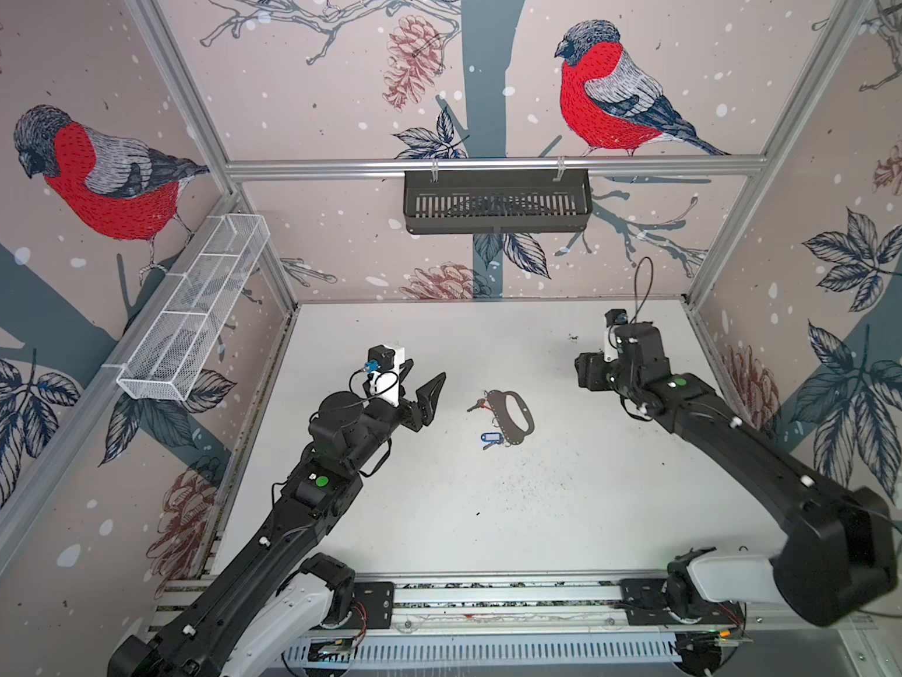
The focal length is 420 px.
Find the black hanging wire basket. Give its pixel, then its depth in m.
(468, 202), 1.107 m
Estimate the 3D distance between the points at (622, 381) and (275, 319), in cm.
102.2
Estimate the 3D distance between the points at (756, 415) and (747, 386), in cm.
7.0
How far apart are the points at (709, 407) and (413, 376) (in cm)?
69.8
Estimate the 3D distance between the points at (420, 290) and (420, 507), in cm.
64.2
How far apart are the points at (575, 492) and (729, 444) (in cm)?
43.2
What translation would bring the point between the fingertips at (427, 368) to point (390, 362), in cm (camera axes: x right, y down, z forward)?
-4.2, -1.8, -12.1
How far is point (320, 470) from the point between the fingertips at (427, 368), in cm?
23.8
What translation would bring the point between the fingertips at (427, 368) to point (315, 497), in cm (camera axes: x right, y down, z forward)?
-12.5, 15.0, -18.8
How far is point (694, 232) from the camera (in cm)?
111.0
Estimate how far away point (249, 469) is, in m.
0.933
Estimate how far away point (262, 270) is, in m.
1.170
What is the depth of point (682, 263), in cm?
119.8
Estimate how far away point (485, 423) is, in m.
0.990
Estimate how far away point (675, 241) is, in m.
1.143
